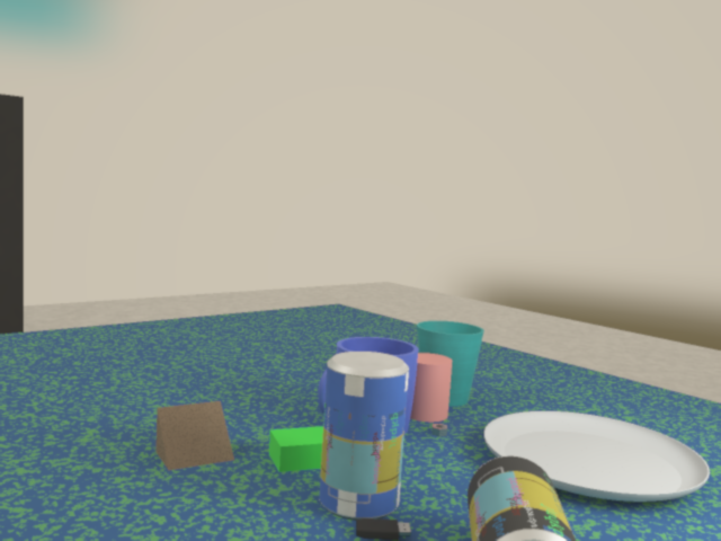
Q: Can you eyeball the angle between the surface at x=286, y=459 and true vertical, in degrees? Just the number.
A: 0
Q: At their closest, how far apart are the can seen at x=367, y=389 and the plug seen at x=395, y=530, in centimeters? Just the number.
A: 0.6
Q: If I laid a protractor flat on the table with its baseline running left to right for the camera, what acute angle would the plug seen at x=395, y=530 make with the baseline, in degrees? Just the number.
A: 2
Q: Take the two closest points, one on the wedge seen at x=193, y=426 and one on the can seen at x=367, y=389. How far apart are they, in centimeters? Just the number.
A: 10.5
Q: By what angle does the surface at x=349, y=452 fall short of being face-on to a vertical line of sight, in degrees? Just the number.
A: 90
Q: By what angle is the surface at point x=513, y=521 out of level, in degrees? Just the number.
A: 23
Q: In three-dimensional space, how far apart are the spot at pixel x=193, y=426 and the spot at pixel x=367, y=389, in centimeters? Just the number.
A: 21.2
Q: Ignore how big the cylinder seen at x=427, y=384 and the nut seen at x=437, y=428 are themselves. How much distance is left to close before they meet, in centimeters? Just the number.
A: 2.9
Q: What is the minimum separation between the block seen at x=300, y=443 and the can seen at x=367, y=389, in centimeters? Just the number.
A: 4.1
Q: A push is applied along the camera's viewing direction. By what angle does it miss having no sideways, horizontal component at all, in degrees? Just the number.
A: 83
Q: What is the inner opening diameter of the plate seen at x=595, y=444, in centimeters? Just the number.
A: 20.7
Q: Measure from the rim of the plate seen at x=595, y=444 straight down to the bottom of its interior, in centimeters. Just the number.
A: 1.5
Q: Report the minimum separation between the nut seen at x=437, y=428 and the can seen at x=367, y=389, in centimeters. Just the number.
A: 15.4
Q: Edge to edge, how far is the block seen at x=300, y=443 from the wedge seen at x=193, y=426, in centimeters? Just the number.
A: 3.4
